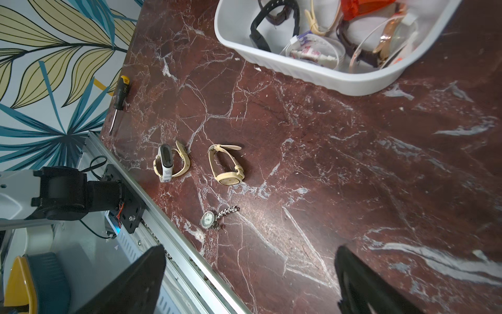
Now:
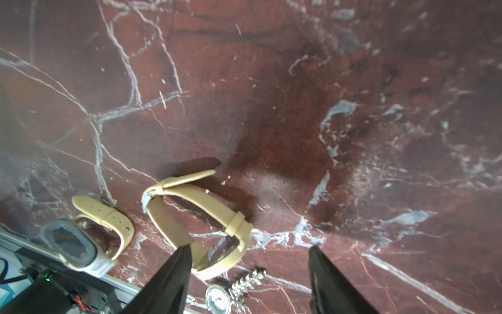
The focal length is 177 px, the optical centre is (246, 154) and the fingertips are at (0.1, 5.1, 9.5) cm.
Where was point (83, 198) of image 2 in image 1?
[179, 143]
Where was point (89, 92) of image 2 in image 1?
[212, 106]
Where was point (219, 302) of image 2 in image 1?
[207, 221]
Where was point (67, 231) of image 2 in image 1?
[168, 150]
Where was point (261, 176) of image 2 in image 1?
[256, 157]
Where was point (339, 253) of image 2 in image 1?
[274, 204]
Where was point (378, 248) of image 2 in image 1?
[288, 204]
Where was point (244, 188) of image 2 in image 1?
[248, 160]
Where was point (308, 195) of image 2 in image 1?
[270, 170]
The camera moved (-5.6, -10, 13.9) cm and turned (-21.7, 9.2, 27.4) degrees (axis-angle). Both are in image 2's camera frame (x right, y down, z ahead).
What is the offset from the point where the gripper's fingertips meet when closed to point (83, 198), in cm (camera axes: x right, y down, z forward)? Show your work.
In image 1: (179, 143)
Lens distortion: small
Corrected for the turn = (179, 143) rotated by (21.7, -9.2, -27.4) degrees = (125, 116)
Parallax in y = 116 - 198 = -82 px
Pixels from centre = 116 - 154 = -38 px
Depth = (focal length * move down - pixels from centre * move ahead) / parallax = (177 * (-10) - (-38) * 13.9) / (-82) = (-1770 - (-528.2)) / (-82) = -1241.8 / (-82) = 15.1 cm
Right of the camera ≈ -13.9 cm
Down from the camera ≈ 3.5 cm
Offset = (right, down, depth) - fingertips = (-13.9, 3.5, 15.1) - (0.1, 5.1, 9.5) = (-14.0, -1.6, 5.6) cm
Between the fingers? no
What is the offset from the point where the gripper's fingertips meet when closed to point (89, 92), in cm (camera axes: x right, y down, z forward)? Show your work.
In image 1: (212, 106)
Lens distortion: small, but non-square pixels can throw off triangulation
Depth ≈ 12.0 cm
Right of the camera ≈ -10.7 cm
Down from the camera ≈ -3.9 cm
Offset = (right, down, depth) - fingertips = (-10.7, -3.9, 12.0) - (0.1, 5.1, 9.5) = (-10.8, -9.0, 2.5) cm
Between the fingers? no
